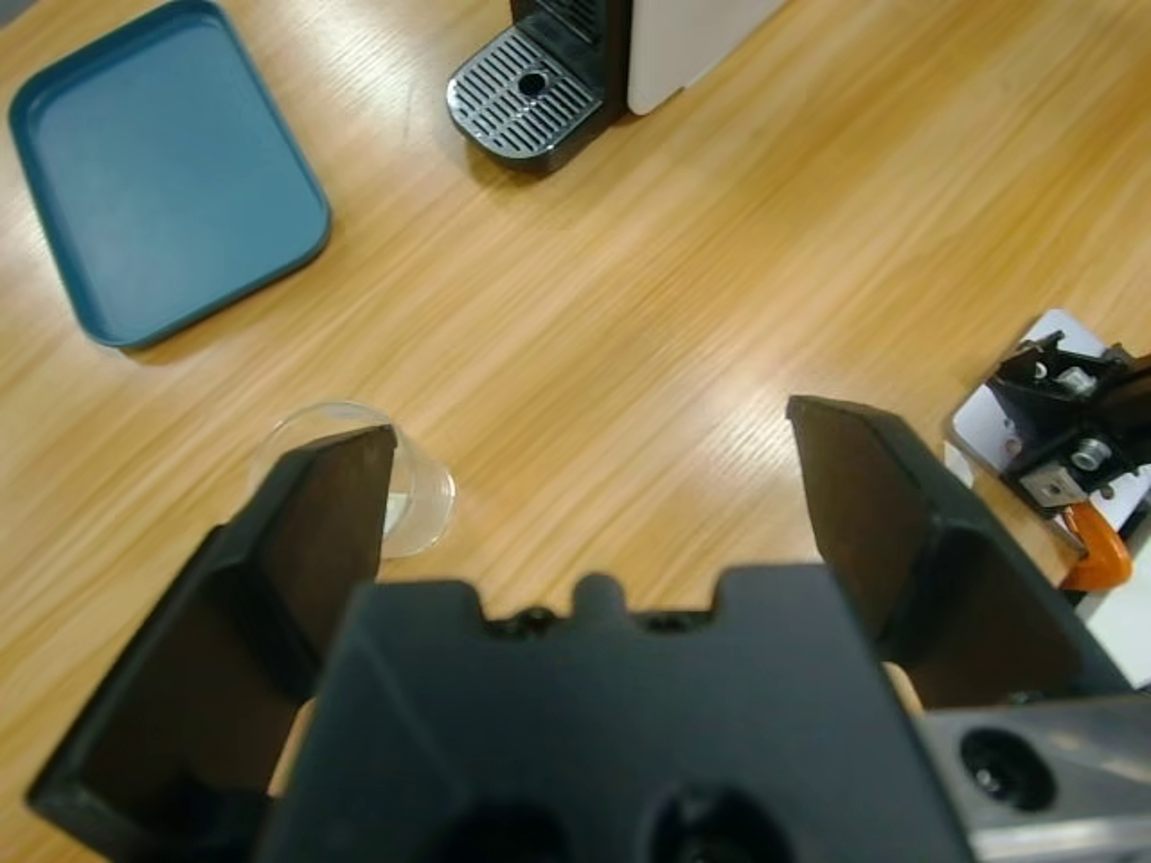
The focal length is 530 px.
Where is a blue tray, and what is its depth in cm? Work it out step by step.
Location: (177, 196)
Endpoints: (45, 232), (276, 112)
Apparent span = √((276 - 45)² + (232 - 112)²) = 260 px
True span ≈ 17.3 cm
Depth = focal length × true span / apparent span = 530 × 17.3 / 260 = 35.3 cm
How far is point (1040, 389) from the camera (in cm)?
29.9
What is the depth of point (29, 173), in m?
0.347
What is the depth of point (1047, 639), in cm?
6.2
